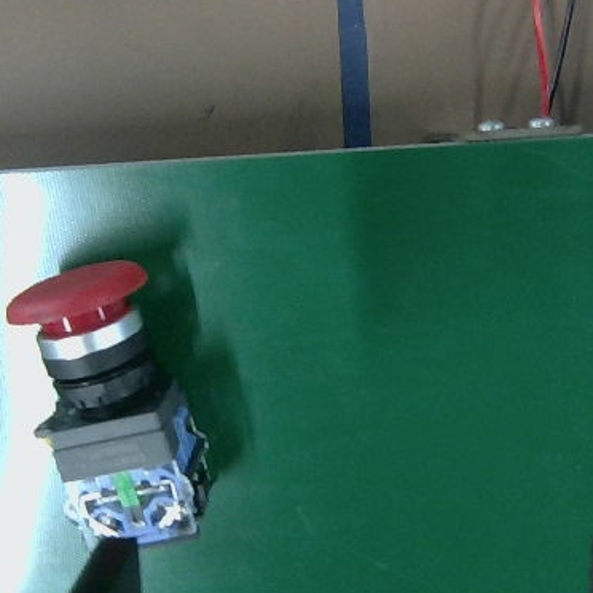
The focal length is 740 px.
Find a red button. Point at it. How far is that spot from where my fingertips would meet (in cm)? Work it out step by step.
Where the fingertips would meet: pixel (360, 550), depth ≈ 16.0 cm
Red button: pixel (77, 300), depth ≈ 19.6 cm
Ahead = object depth - fingertip depth = 19.6 - 16.0 = 3.6 cm
Right of the fingertips ≈ -7.2 cm
Down from the fingertips ≈ -5.3 cm
Straight-line distance = √(ahead² + right² + down²) = √(3.6² + (-7.2)² + (-5.3)²) = 9.6 cm
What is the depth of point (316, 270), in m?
0.222
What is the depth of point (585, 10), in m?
0.268
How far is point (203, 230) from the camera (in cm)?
22.0
